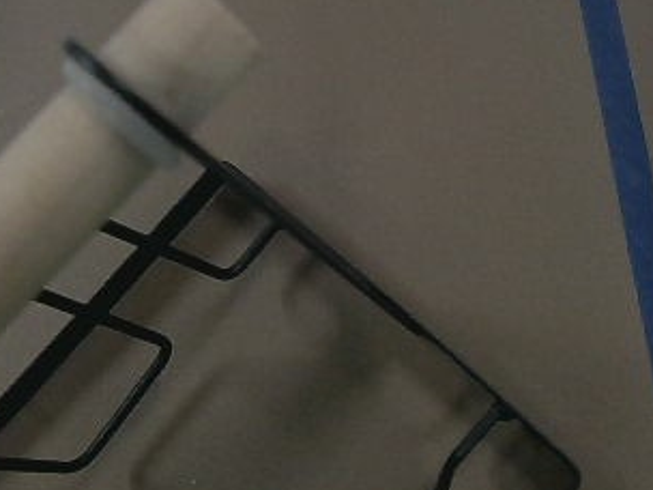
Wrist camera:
- Check whether the distance from the camera to point [510, 147] exceeds 20 cm. (yes/no)
- yes
- From where this photo was taken, how far away is point [385, 299] (cm)?
- Depth: 27.6 cm.
- I want to know how far point [645, 480] is from the camera. I need it in cm.
- I'd estimate 25.8 cm.
